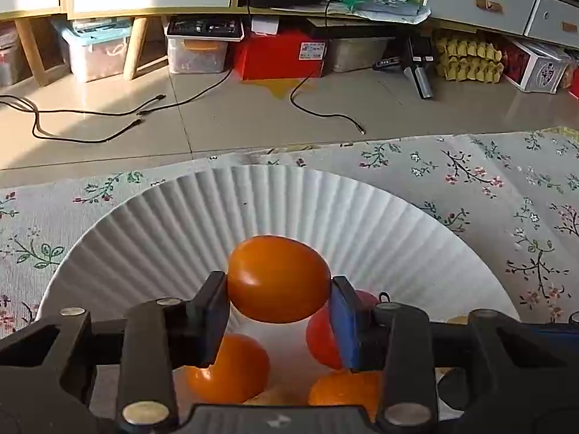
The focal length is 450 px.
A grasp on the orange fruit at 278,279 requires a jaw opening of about 3.3 cm.
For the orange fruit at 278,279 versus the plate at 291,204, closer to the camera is the orange fruit.
